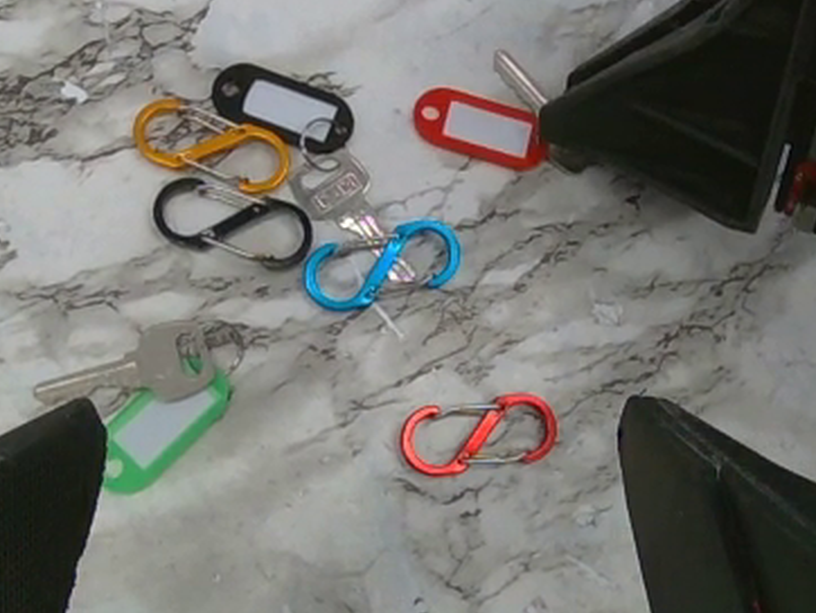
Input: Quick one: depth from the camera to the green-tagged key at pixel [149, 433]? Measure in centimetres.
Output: Approximately 26.6 cm.
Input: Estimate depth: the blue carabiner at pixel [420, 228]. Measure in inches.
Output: Roughly 11.4 in from the viewpoint.
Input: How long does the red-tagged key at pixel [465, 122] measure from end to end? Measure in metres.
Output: Somewhere around 0.047 m.
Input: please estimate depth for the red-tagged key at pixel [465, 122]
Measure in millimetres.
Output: 309 mm or so.
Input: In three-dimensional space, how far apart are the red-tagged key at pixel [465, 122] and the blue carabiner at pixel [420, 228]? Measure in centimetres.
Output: 4.6 cm or so.
